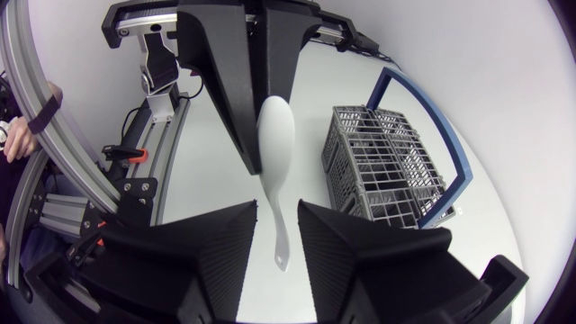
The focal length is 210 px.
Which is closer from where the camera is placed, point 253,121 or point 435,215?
point 253,121

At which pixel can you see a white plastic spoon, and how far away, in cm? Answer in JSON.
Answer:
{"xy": [274, 144], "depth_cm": 8.4}

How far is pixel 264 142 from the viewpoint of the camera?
0.084 m

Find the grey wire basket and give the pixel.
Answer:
[382,171]

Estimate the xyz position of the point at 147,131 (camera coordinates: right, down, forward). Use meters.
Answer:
(-0.288, -0.043, 0.377)

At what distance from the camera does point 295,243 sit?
289 millimetres

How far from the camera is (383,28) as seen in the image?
2.851ft

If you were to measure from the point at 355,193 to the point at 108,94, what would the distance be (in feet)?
5.508

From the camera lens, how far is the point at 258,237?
0.293 meters

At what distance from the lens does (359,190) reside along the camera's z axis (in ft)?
0.718

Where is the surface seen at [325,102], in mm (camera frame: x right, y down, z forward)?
(127, -138, 548)

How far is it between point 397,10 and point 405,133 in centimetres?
88.2

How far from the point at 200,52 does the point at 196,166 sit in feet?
1.029

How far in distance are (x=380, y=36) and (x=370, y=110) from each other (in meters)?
0.930

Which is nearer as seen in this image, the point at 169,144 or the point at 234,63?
the point at 234,63

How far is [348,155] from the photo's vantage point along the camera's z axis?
25.8cm

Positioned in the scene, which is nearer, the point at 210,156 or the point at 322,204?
the point at 322,204

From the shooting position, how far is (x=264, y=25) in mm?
84

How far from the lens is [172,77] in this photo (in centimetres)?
38.1
